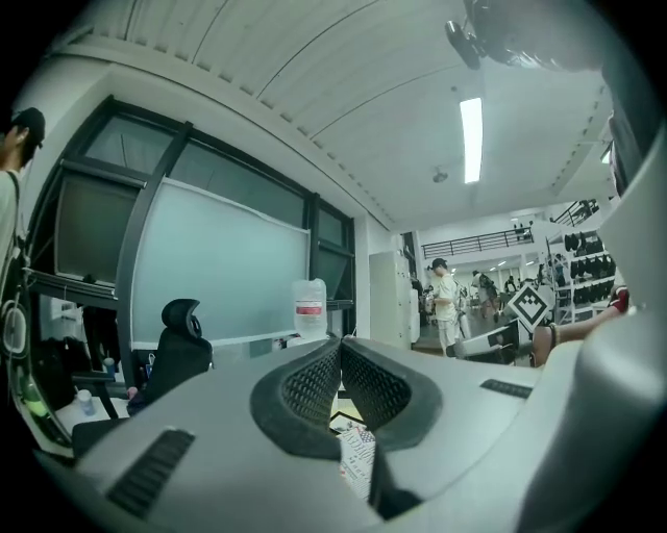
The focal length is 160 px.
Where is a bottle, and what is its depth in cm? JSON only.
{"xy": [309, 293], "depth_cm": 113.8}
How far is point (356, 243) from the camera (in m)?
2.609
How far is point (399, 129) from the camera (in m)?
1.310
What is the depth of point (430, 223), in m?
2.977
